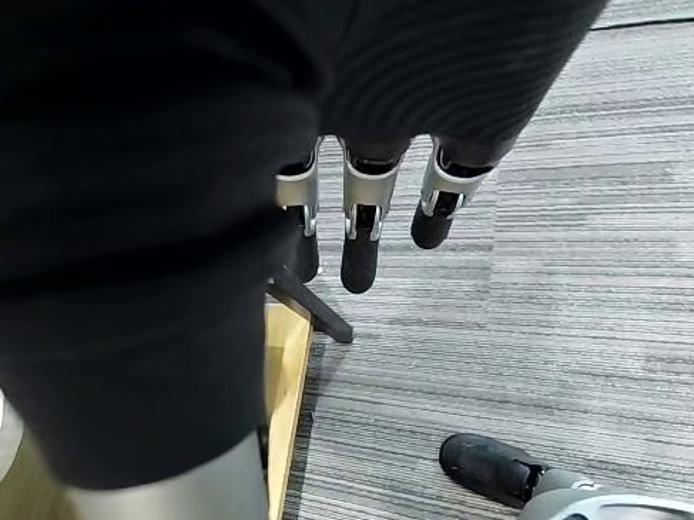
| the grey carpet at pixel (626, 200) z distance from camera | 567 mm |
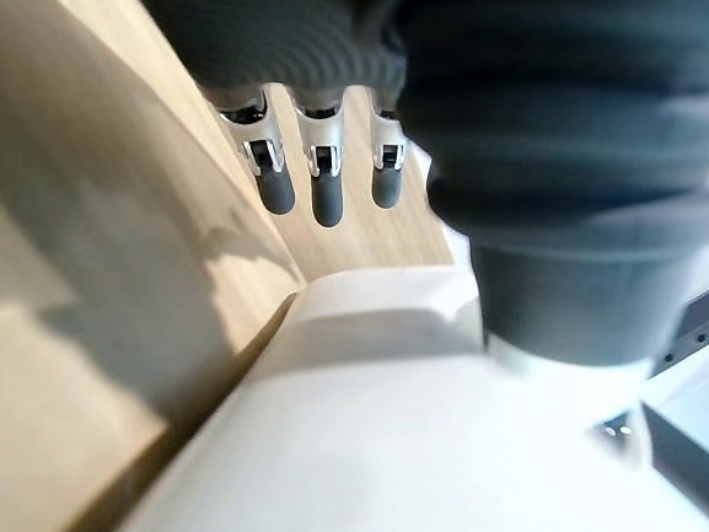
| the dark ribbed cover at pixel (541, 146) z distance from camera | 47 mm |
